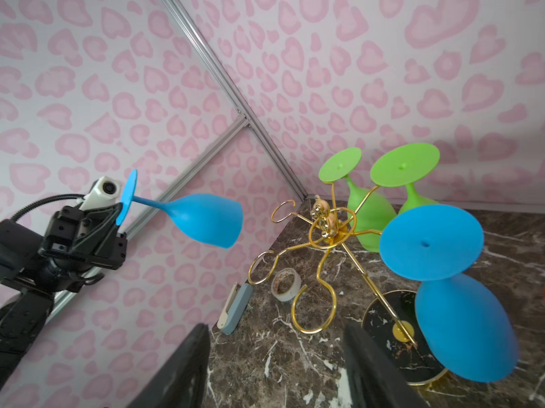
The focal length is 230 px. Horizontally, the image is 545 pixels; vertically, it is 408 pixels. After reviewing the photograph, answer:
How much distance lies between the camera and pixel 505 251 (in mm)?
416

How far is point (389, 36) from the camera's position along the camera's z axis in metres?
0.427

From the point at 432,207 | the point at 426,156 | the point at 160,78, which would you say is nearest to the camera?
the point at 432,207

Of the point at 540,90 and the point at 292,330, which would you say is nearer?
the point at 540,90

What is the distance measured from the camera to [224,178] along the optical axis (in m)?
0.842

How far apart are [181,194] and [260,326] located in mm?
459

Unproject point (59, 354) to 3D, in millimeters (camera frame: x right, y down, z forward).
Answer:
(-571, 379, 613)

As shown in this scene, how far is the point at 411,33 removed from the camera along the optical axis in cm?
40.3

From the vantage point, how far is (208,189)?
0.812 m

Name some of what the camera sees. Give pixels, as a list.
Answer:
- gold wire wine glass rack (324, 218)
- blue wine glass (203, 223)

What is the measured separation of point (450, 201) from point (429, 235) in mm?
482

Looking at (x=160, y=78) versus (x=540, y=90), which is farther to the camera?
(x=160, y=78)

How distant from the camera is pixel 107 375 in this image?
0.674 meters

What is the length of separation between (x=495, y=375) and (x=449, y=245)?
0.516ft

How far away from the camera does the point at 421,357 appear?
37.6cm

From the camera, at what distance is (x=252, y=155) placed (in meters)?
0.896

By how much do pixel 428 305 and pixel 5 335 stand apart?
0.542 meters

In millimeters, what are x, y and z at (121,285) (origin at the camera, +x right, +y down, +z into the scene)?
(-452, 228, 684)
